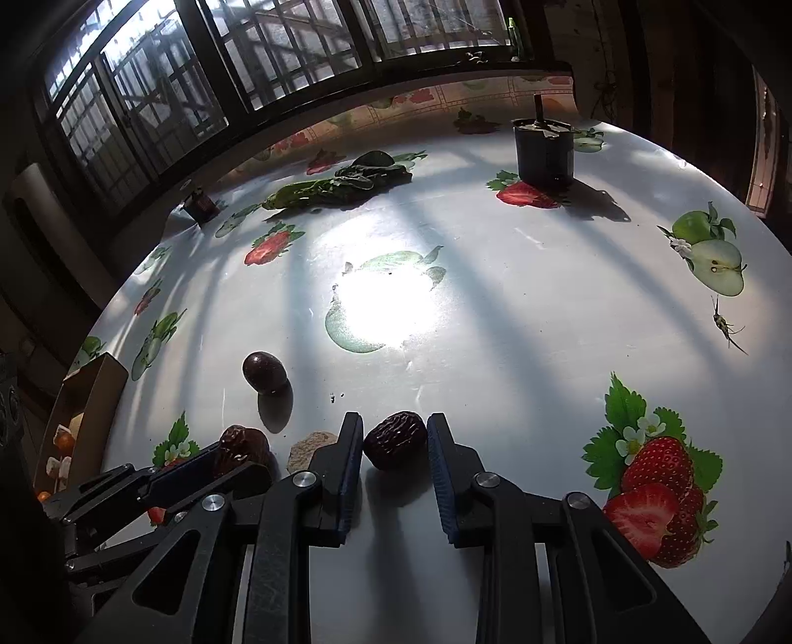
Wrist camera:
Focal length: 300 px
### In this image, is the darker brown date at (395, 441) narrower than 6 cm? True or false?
true

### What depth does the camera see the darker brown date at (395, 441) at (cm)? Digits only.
11.5

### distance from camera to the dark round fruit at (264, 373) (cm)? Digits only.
15.6

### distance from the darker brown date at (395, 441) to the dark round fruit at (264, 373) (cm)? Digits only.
8.5

